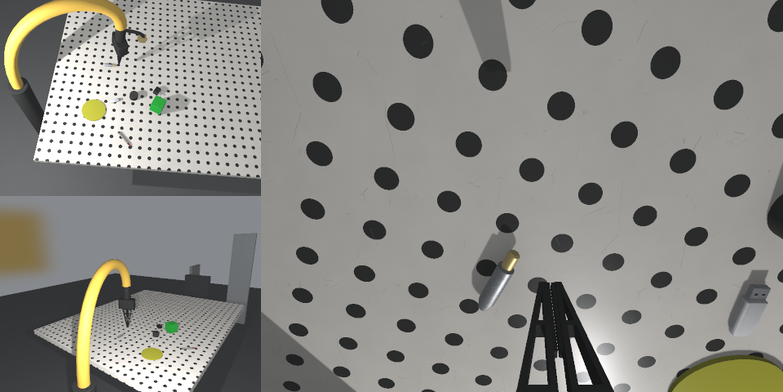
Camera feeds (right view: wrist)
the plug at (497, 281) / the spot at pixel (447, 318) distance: 0.067m.
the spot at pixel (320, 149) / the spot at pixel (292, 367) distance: 0.217m.
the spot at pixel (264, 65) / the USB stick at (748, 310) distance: 0.345m.
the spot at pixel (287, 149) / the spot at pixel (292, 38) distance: 0.062m.
